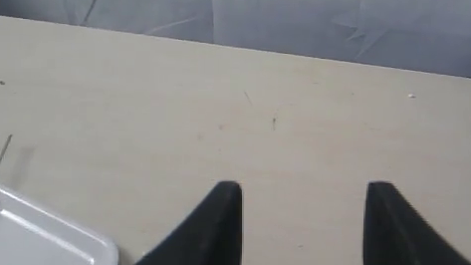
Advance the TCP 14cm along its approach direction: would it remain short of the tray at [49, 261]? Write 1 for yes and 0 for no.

1

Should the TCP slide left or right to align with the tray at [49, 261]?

left

